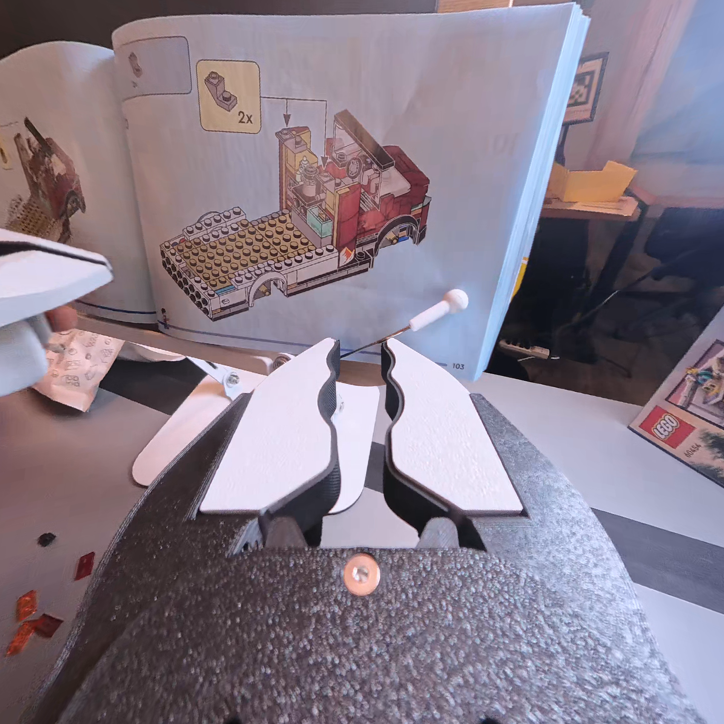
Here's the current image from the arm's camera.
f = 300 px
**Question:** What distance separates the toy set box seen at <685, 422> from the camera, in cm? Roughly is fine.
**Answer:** Around 26 cm.

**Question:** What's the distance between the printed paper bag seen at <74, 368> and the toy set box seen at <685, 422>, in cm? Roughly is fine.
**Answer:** Around 62 cm.

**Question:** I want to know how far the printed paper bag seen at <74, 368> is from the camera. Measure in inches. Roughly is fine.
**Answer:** Around 14 in.

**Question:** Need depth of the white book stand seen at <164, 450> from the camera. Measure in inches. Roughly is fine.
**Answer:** Around 12 in.

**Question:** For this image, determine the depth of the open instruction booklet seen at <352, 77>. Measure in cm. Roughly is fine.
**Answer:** Around 11 cm.

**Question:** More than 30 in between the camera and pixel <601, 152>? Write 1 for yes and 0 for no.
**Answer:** 1

